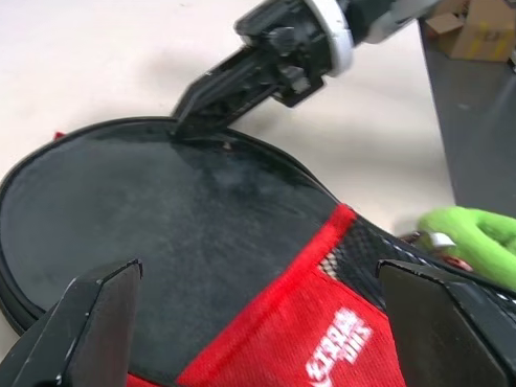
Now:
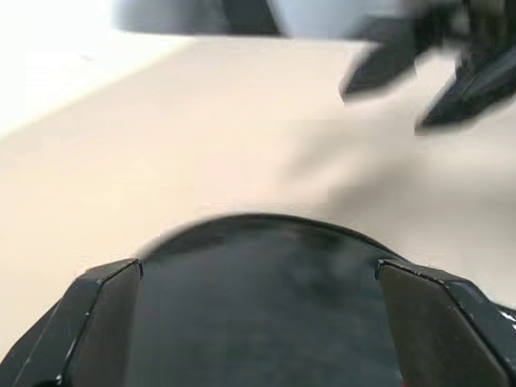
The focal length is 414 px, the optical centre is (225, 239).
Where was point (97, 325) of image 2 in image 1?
on the gripper
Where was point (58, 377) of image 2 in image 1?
on the gripper
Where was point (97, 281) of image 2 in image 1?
on the gripper
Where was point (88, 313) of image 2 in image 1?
on the gripper
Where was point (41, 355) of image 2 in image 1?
on the gripper
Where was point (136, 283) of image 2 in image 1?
on the gripper
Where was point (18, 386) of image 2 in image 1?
on the gripper
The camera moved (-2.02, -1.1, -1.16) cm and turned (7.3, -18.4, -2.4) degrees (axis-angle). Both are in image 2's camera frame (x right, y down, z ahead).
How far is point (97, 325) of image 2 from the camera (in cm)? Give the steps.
In image 1: it moves with the camera, so can't triangulate
Depth by eye ≈ 7.1 cm
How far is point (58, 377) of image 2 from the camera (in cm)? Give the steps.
In image 1: it moves with the camera, so can't triangulate
Depth by eye ≈ 5.9 cm
